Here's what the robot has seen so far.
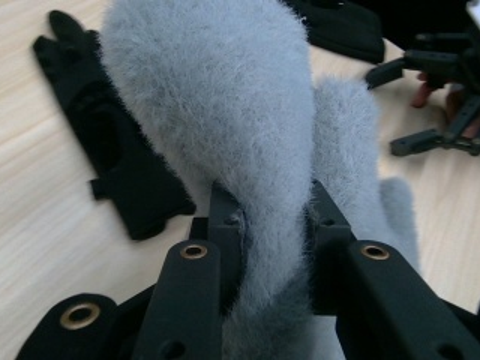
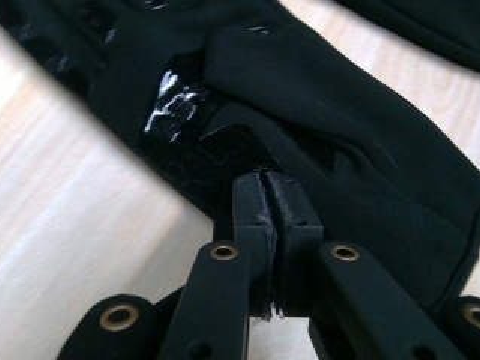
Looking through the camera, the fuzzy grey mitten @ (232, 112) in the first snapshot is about 3.4 inches away.
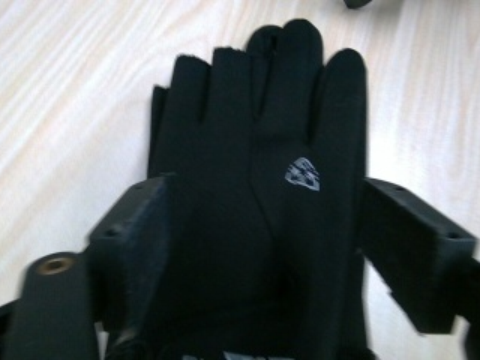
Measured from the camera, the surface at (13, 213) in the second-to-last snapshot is 4.2 inches away.
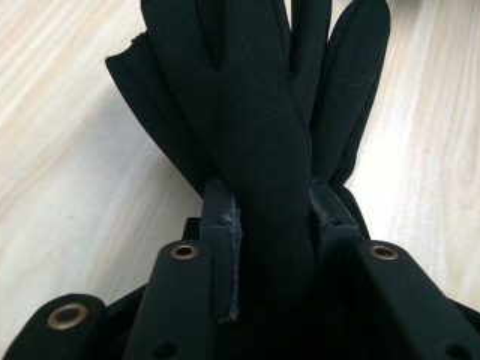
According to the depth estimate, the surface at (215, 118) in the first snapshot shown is 3.4 inches from the camera.
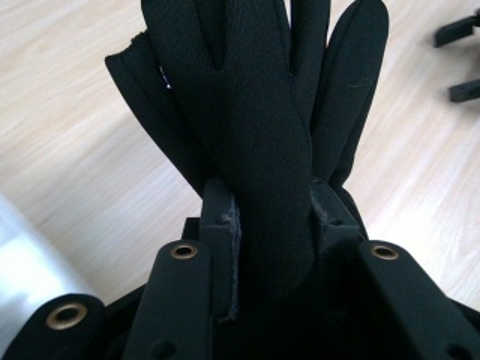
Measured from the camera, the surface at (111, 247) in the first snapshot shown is 8.2 inches away.
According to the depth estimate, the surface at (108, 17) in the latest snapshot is 13.3 inches from the camera.
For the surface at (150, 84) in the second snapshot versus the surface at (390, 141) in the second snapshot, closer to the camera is the surface at (150, 84) in the second snapshot.
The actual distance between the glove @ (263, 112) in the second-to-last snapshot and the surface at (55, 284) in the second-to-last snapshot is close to 4.3 inches.
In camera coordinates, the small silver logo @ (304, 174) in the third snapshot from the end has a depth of 6.5 inches.
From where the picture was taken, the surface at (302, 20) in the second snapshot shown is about 6.1 inches away.
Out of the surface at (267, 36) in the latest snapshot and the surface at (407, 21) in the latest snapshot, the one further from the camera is the surface at (407, 21) in the latest snapshot.
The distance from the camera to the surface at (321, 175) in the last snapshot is 4.3 inches.
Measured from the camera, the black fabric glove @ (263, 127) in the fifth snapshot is 3.3 inches away.
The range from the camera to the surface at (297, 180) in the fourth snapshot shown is 3.3 inches.
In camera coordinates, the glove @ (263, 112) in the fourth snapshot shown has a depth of 3.2 inches.
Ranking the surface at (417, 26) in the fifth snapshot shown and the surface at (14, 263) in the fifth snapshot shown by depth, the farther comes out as the surface at (417, 26) in the fifth snapshot shown.
